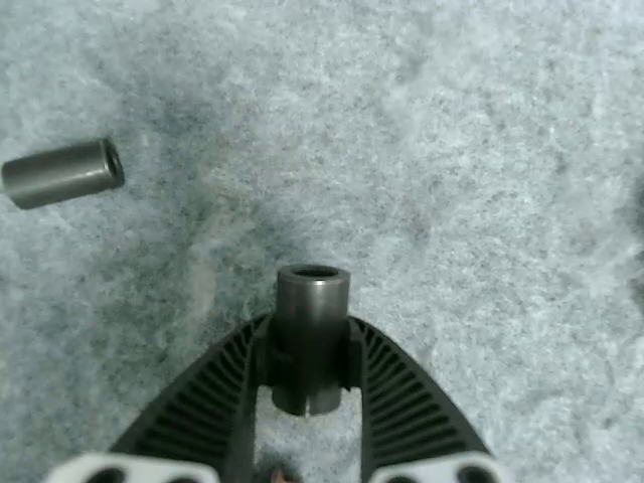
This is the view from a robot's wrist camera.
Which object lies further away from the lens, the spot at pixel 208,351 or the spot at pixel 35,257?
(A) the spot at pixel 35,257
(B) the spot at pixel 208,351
A
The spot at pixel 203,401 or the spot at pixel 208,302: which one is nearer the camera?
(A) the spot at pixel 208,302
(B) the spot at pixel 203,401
B
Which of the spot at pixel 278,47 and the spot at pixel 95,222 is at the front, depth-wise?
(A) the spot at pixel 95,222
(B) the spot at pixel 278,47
A
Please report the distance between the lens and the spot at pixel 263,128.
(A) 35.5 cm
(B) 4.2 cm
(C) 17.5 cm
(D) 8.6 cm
C
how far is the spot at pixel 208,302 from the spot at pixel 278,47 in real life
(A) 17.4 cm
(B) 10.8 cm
B
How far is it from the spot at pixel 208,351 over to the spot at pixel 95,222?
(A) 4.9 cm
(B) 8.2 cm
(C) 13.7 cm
B
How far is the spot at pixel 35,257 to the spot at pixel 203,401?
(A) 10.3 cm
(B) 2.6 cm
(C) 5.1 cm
A
